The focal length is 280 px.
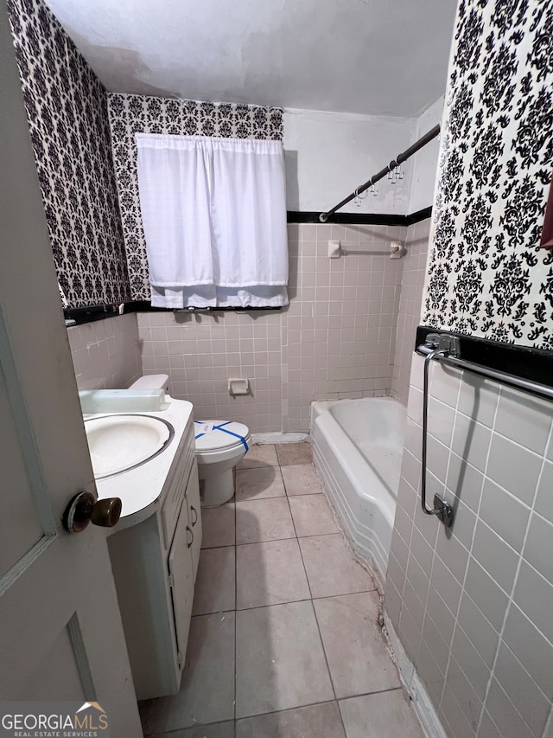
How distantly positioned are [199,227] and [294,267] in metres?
0.66

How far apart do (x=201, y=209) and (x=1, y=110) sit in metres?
1.53

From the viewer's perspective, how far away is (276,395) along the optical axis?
7.31 ft

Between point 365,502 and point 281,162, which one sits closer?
point 365,502

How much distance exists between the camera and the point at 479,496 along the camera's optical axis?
2.05ft

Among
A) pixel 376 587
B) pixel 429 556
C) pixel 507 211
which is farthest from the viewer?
pixel 376 587

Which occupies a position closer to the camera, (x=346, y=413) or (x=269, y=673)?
(x=269, y=673)

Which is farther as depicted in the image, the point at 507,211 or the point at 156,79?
the point at 156,79

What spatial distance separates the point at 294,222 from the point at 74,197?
122cm

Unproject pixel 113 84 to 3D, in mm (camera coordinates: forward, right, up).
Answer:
(1531, -876, 1529)

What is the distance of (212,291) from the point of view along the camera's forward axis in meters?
1.87

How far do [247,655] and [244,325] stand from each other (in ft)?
5.52

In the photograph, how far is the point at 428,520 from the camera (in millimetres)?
791

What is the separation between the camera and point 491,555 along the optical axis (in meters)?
0.60

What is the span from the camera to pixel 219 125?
5.60 feet

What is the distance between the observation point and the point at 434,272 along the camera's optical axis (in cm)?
72

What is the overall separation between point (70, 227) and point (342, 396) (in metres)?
1.94

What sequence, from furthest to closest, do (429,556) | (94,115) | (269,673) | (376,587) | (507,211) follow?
(94,115) > (376,587) > (269,673) > (429,556) > (507,211)

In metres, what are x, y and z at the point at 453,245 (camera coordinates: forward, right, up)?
(0.65, 0.41, 0.28)

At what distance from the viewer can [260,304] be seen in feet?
6.40

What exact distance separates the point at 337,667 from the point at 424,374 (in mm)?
1074

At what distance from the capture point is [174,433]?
981 millimetres

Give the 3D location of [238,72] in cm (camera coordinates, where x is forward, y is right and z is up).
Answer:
(143, -19, 149)
